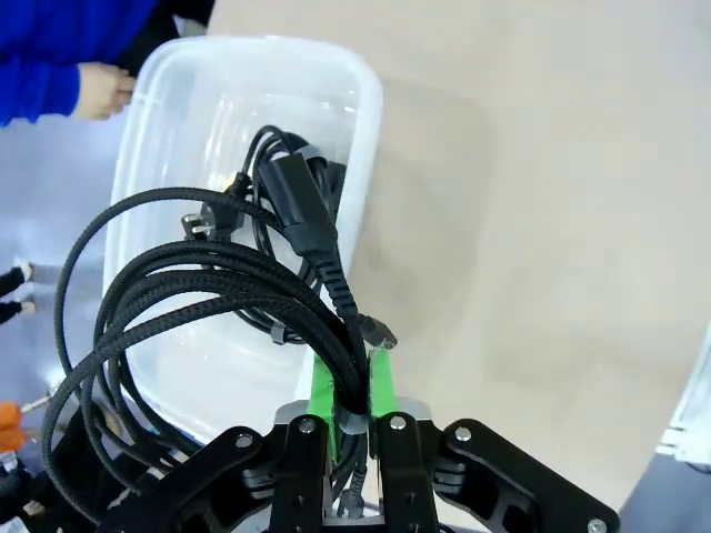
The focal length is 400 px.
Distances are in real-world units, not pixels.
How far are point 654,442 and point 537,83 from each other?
394mm

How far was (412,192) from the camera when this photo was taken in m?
0.355

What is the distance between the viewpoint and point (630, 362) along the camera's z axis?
12.79 inches

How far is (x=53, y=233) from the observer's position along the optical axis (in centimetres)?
175.9

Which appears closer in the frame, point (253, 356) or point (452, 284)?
point (452, 284)

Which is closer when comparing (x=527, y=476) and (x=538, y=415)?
(x=527, y=476)

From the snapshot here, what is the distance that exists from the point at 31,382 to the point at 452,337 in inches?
116.65

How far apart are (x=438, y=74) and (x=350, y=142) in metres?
0.103

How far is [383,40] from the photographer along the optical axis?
1.104 ft

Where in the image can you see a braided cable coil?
[199, 300]

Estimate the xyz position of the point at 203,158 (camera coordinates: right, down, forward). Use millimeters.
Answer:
(-153, -118, 380)

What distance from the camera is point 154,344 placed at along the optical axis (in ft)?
1.284

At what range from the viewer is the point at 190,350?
1.381ft

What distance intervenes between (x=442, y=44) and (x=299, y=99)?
0.144m

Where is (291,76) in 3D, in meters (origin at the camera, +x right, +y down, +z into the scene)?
(-0.050, -0.159, 0.294)

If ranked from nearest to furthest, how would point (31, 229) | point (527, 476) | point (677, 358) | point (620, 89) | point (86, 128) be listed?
point (527, 476)
point (620, 89)
point (677, 358)
point (86, 128)
point (31, 229)

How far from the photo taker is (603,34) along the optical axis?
0.280 metres

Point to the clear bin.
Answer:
(367, 111)

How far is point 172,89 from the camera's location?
0.304 m
